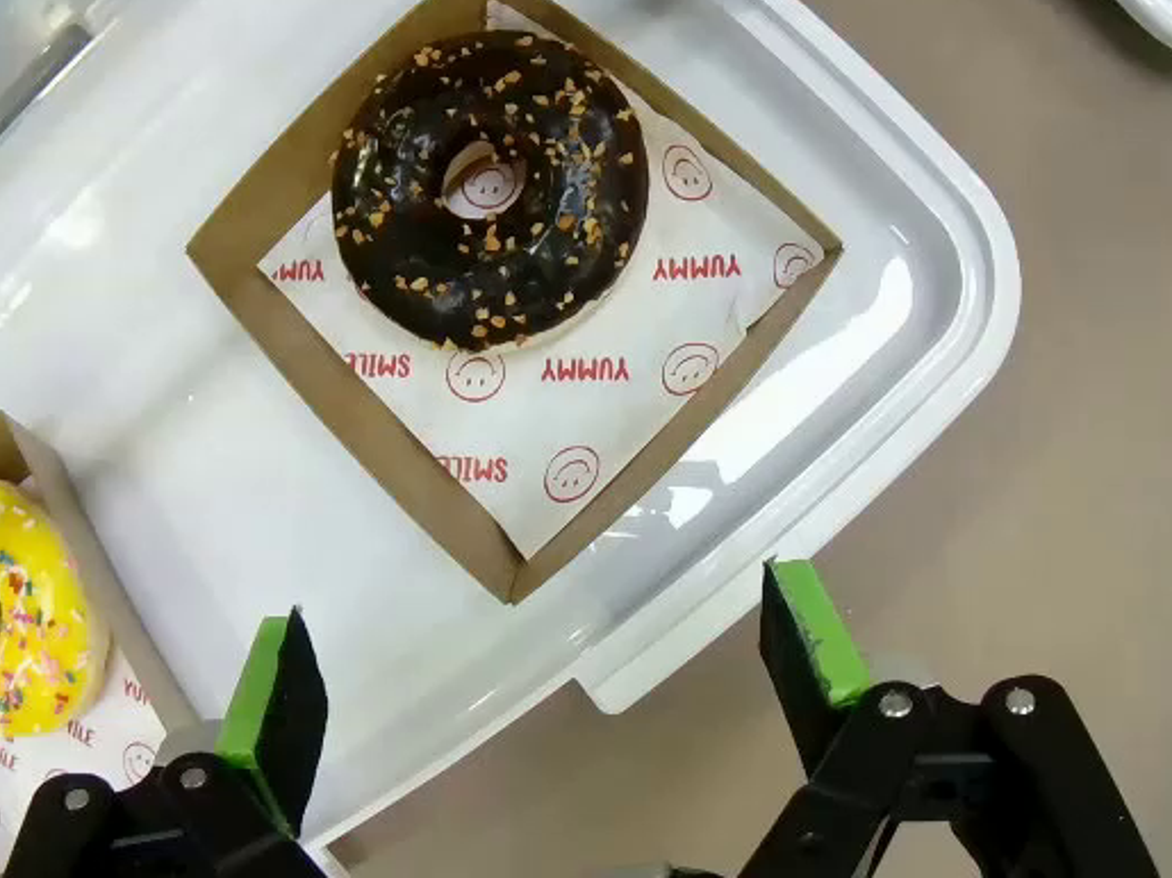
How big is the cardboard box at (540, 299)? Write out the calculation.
Actual size ~ 14.8 cm
Opposite edges: (324, 93), (690, 441)
Size in the image = sqrt((690 - 324)**2 + (441 - 93)**2) = 505 px
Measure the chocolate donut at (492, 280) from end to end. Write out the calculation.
Actual size ~ 9.0 cm
Opposite edges: (333, 191), (647, 191)
Size in the image = 647 - 333 = 314 px
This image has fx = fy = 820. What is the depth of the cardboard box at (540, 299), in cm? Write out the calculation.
Distance from the camera = focal length * actual size / size in the image = 820 * 14.8 / 505 = 24.0 cm
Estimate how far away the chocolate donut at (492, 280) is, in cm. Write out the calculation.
Distance from the camera = focal length * actual size / size in the image = 820 * 9.0 / 314 = 23.5 cm
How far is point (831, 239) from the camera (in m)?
0.21
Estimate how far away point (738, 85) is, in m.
0.24
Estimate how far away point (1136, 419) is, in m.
0.21
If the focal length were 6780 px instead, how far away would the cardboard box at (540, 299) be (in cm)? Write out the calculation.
Distance from the camera = focal length * actual size / size in the image = 6780 * 14.8 / 505 = 198.7 cm
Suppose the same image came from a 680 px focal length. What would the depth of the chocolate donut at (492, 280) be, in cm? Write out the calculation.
Distance from the camera = focal length * actual size / size in the image = 680 * 9.0 / 314 = 19.5 cm
